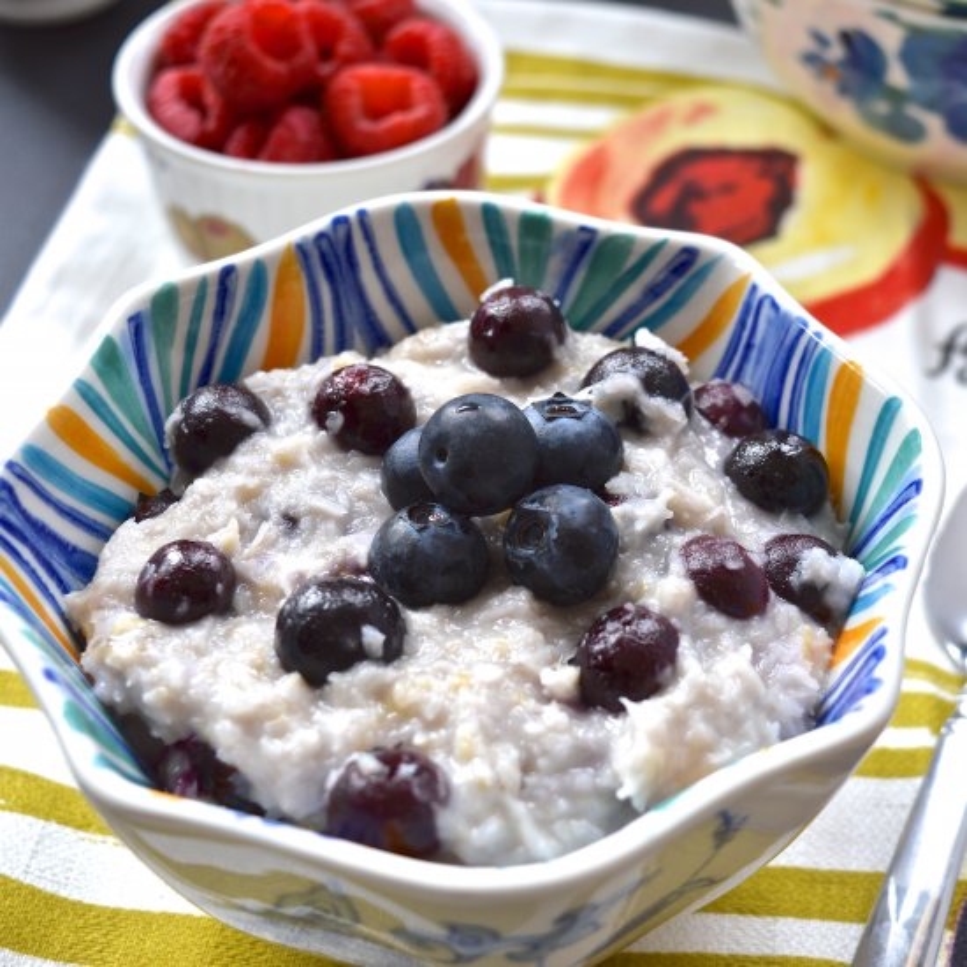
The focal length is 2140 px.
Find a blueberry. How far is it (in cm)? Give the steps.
Pixel: (336, 628)
Edge pixels: (276, 640), (401, 616)
Size in the image = √((401 - 276)² + (640 - 616)²) = 127 px
Real size ≈ 1.5 cm
Depth = focal length × real size / size in the image = 2140 × 1.5 / 127 = 25.3 cm
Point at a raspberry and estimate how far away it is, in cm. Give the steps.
Pixel: (382, 106)
Edge pixels: (326, 111), (445, 102)
Size in the image = √((445 - 326)² + (111 - 102)²) = 119 px
Real size ≈ 2.2 cm
Depth = focal length × real size / size in the image = 2140 × 2.2 / 119 = 39.6 cm
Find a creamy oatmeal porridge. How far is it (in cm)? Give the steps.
Pixel: (505, 632)
Edge pixels: (83, 632), (857, 575)
Size in the image = √((857 - 83)² + (632 - 575)²) = 776 px
Real size ≈ 9.4 cm
Depth = focal length × real size / size in the image = 2140 × 9.4 / 776 = 25.9 cm
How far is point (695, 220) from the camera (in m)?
0.416
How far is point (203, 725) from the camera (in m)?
0.252
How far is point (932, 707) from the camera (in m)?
0.316
